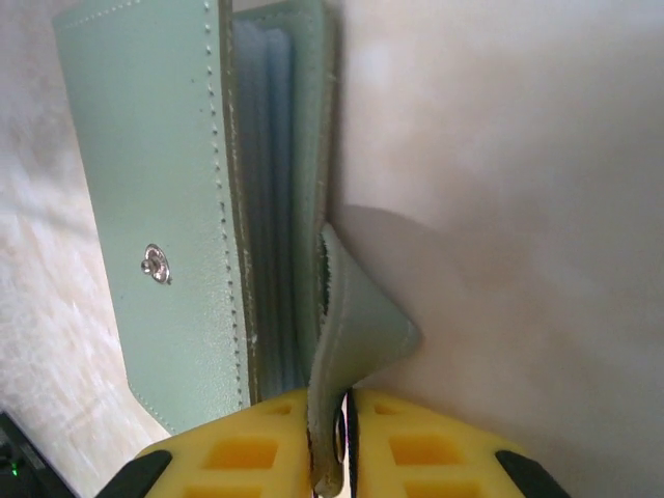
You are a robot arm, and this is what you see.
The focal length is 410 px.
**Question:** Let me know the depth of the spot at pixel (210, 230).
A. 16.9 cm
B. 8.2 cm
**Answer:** B. 8.2 cm

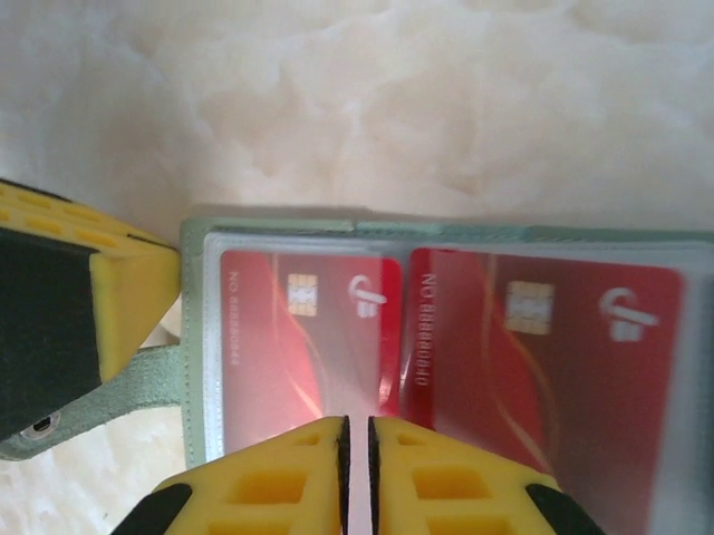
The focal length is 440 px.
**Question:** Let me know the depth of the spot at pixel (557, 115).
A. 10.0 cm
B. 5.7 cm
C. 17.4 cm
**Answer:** A. 10.0 cm

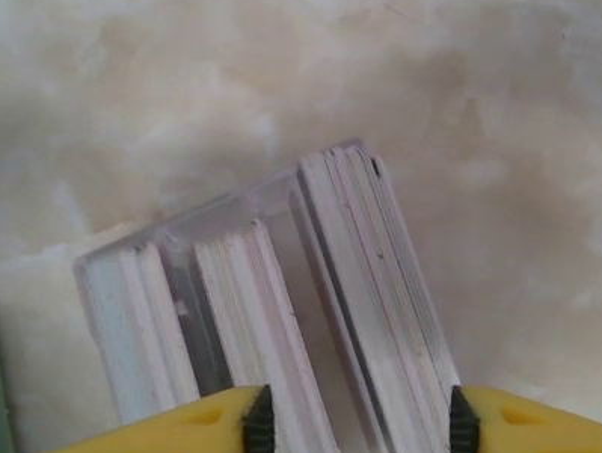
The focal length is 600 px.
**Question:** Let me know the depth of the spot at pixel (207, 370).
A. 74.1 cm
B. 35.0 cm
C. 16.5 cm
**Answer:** C. 16.5 cm

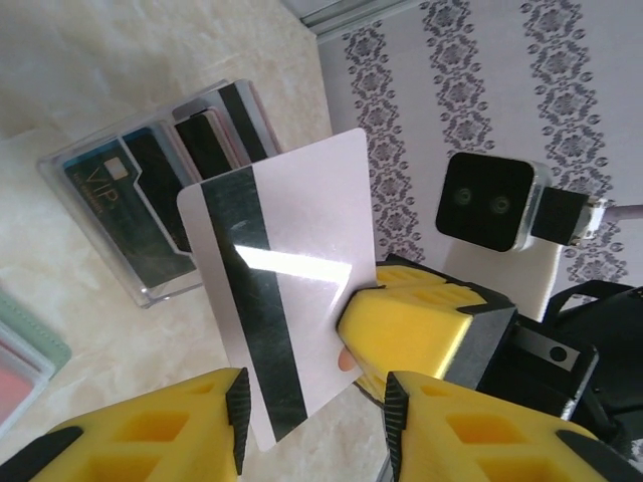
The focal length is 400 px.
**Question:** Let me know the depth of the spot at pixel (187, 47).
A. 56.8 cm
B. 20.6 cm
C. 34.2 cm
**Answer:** C. 34.2 cm

